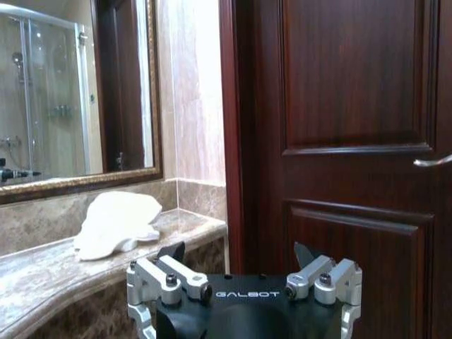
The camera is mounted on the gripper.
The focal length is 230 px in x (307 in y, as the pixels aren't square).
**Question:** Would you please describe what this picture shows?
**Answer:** It shows a bathroom with a crumpled white cloth on a marble-look counter beneath a framed mirror, next to a dark reddish-brown wooden door, with a robot gripper in the foreground.

**Question:** Whats the length of the towel at (116, 222)
(in inches) Round it. Leave out the unit.
**Answer:** 11

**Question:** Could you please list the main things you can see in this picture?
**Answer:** I can see a white cloth, a stone counter, a framed mirror, a dark wooden door and a robot gripper.

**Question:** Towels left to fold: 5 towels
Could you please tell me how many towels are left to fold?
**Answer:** 5 towels

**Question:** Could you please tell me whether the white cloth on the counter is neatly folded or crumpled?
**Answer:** The white cloth is crumpled.

